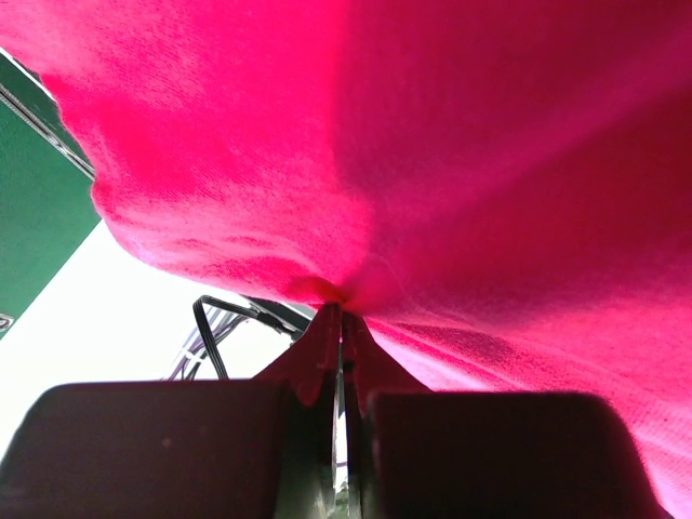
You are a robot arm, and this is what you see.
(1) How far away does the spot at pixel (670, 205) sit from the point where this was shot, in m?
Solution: 0.069
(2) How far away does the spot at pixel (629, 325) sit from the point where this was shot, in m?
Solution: 0.087
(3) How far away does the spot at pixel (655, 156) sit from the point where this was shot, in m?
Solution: 0.065
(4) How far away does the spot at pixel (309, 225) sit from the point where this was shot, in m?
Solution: 0.117
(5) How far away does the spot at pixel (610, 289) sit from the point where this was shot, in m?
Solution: 0.083
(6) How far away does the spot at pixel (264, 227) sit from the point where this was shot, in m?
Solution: 0.127
